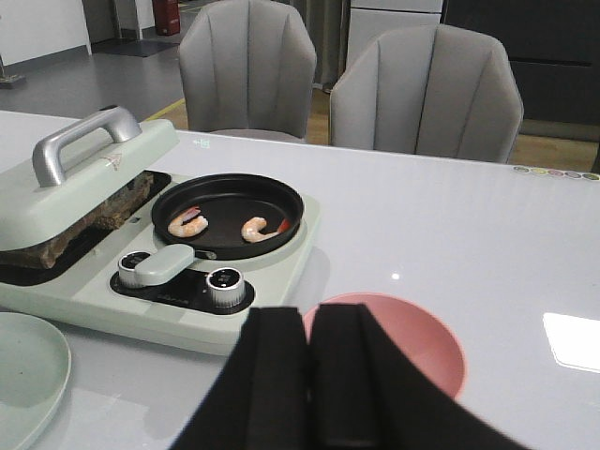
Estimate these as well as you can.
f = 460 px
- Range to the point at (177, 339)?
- It's 38.7 cm away.
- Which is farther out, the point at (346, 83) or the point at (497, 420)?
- The point at (346, 83), it's more distant.
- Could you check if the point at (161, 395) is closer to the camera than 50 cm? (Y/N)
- Y.
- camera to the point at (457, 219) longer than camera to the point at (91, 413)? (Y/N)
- Y.
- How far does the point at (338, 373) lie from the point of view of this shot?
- The camera is 8.6 cm from the point at (338, 373).
